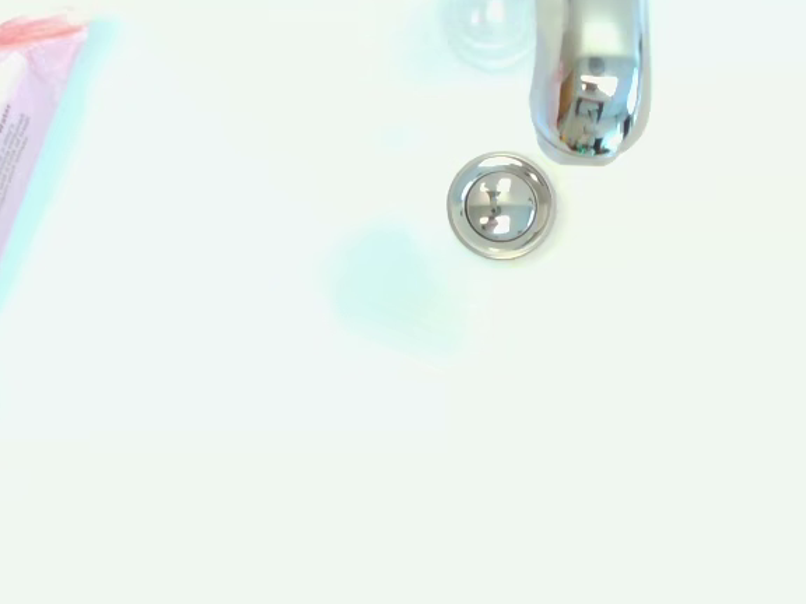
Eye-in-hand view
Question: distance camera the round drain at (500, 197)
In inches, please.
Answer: Estimated at 17.2 inches.

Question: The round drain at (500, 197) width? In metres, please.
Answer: The round drain at (500, 197): about 0.054 metres.

